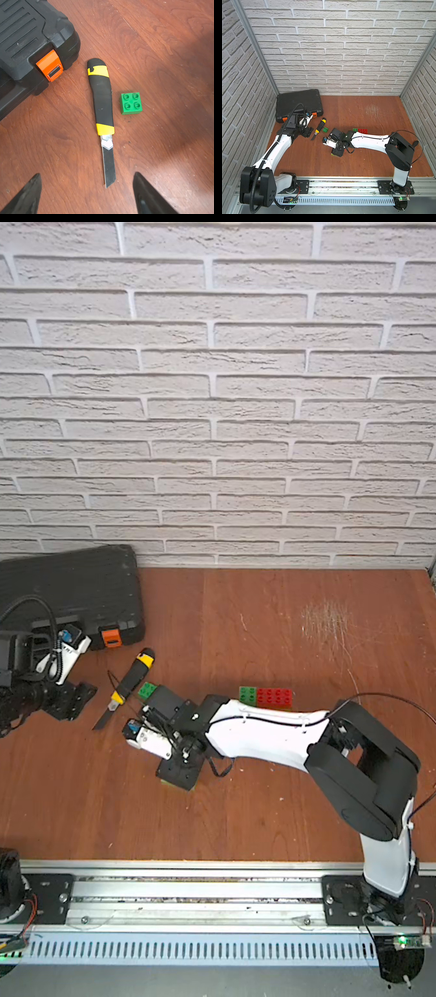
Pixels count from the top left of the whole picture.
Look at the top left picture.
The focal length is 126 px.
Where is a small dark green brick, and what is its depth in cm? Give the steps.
Position in the image: (130, 103)
Opposite edges: (120, 104), (141, 102)
Size in pixels = sqrt((141 - 120)**2 + (104 - 102)**2) = 21 px
True size ~ 3.5 cm
Distance from the camera = focal length * true size / size in pixels = 126 * 3.5 / 21 = 21.0 cm
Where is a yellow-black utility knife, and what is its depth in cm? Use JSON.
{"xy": [102, 98], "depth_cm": 22.6}
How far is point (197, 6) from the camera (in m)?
0.285
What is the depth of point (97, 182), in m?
0.207
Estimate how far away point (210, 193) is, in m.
0.192
